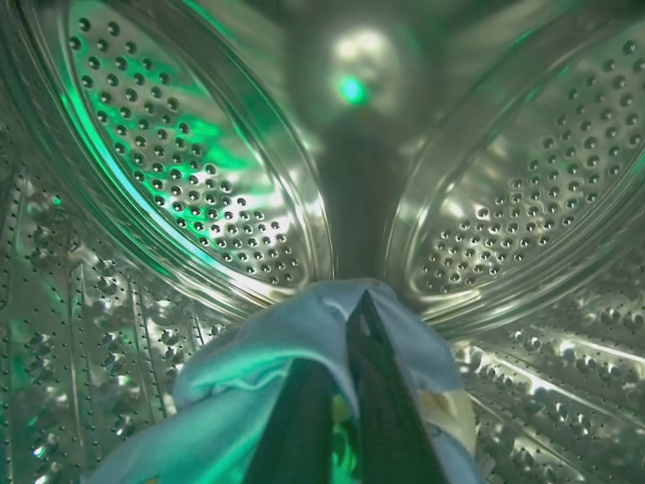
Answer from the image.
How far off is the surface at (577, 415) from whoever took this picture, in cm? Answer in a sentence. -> Its depth is about 20.6 cm.
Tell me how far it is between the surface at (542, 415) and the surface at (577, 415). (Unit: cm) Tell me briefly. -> Roughly 2.3 cm.
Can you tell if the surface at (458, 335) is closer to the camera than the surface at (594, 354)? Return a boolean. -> false
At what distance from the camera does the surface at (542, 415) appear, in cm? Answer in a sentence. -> I'd say 22.2 cm.
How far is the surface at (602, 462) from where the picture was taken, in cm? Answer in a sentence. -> The surface at (602, 462) sits about 18.3 cm away.
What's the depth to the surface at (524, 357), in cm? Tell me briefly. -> About 25.2 cm from the camera.
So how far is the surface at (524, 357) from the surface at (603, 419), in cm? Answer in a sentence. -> It's about 6.5 cm.
